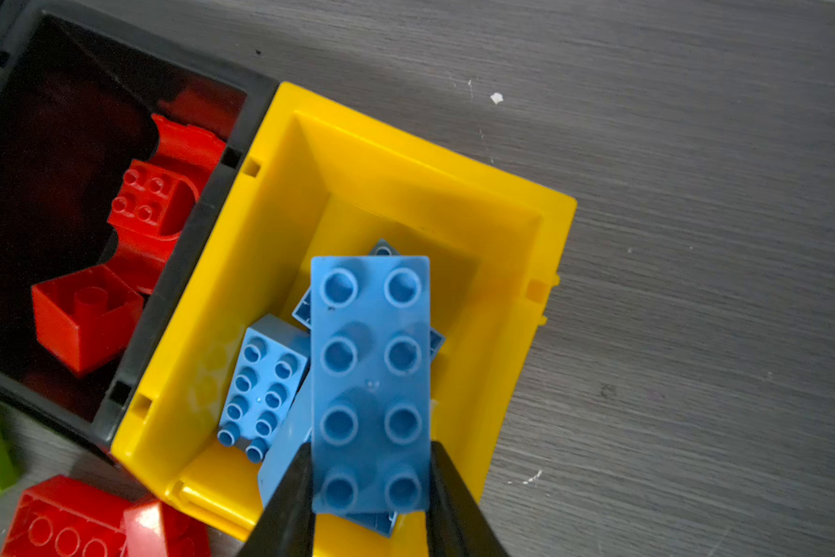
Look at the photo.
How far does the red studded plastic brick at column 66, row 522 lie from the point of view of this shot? Roughly 0.168 meters
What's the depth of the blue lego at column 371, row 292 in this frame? Roughly 0.083 meters
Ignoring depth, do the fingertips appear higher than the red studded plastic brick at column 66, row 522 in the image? Yes
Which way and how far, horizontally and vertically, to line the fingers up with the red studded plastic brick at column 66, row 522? 0.161 meters left and 0.097 meters down
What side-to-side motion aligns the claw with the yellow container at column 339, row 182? 0.015 meters left
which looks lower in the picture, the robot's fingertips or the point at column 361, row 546 The point at column 361, row 546
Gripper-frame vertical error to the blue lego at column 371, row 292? 0.047 meters up
